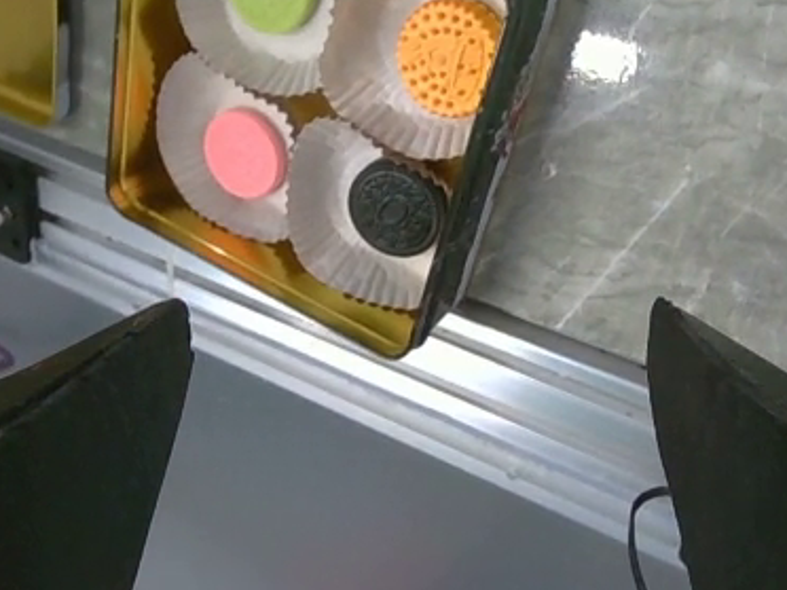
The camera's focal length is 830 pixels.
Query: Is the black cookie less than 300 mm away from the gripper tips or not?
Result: yes
